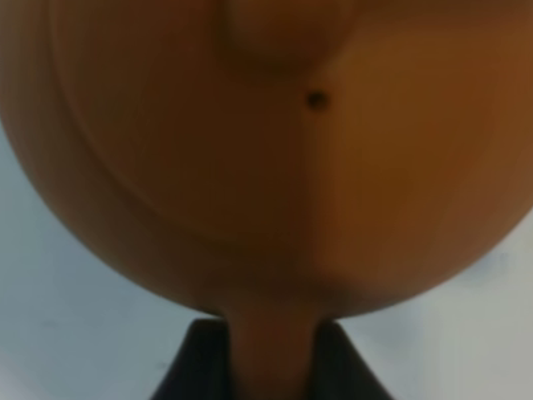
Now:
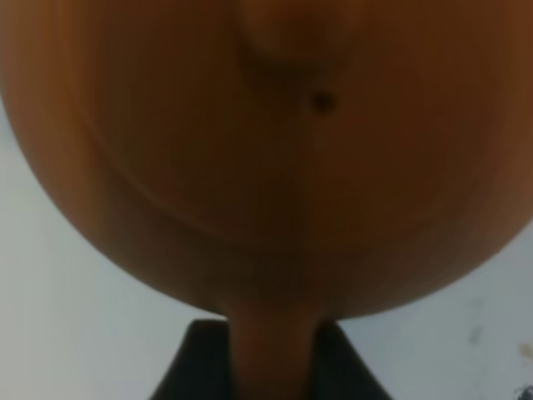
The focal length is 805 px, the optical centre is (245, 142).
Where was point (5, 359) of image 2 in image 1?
out of view
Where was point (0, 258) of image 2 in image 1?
out of view
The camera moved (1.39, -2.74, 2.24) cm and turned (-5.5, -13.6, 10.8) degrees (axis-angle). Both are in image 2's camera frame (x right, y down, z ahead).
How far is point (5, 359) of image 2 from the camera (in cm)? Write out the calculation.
Match in image 1: out of view, so can't triangulate
Depth ~ 31.0 cm
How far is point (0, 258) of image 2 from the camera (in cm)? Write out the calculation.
Match in image 1: out of view, so can't triangulate
Depth ~ 29.8 cm
